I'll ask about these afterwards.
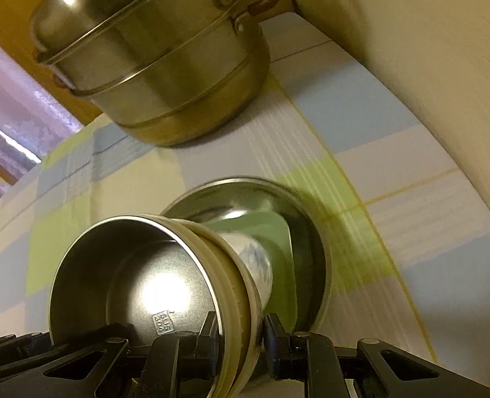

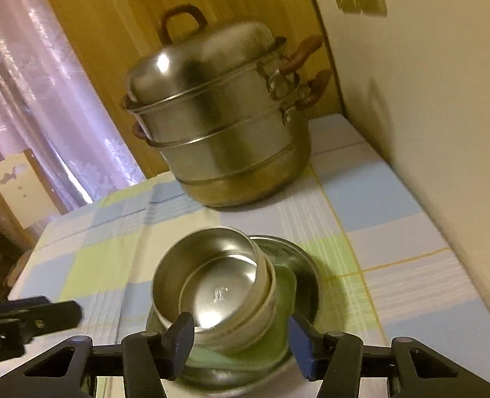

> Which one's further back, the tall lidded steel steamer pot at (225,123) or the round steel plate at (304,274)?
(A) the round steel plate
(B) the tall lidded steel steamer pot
B
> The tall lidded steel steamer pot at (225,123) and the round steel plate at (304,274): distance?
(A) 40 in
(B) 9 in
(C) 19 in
B
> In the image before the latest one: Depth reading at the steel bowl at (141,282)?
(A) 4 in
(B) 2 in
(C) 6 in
C
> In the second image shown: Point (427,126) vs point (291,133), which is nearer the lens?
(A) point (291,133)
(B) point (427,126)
B
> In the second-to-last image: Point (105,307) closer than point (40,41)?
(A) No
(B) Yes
B
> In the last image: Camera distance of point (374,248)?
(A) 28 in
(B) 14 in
B
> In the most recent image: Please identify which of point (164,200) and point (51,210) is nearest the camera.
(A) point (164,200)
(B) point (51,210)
A
